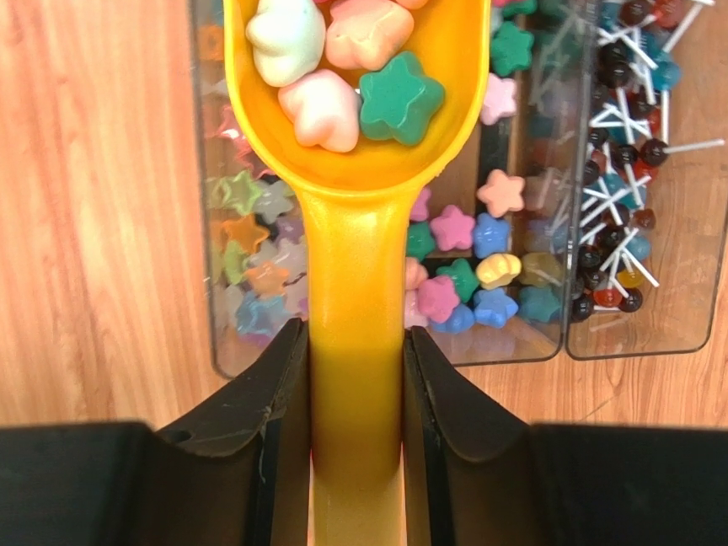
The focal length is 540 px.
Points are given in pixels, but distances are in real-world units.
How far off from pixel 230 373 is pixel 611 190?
0.224m

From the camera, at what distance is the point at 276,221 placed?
268 millimetres

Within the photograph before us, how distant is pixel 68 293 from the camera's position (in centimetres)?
26.8

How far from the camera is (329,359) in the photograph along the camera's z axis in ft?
0.377

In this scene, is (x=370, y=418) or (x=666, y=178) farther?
(x=666, y=178)

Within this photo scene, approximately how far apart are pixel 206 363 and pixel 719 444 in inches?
10.93

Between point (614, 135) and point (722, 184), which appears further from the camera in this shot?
point (614, 135)

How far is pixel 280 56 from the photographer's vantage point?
0.107 m

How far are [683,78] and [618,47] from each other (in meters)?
0.053

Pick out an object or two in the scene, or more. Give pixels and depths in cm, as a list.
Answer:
- candies [349, 64]: 11.4 cm
- yellow scoop [355, 227]: 11.0 cm

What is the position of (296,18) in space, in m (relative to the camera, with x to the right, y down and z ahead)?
(-0.013, -0.049, 0.105)

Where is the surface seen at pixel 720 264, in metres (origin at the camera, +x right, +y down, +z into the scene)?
(0.169, -0.004, 0.256)

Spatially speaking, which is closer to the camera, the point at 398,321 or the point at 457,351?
the point at 398,321

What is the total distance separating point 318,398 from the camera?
11.7 cm

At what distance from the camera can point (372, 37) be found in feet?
0.359

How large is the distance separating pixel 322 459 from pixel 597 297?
234 millimetres

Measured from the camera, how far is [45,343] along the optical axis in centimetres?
27.1

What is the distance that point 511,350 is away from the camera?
26.5 centimetres
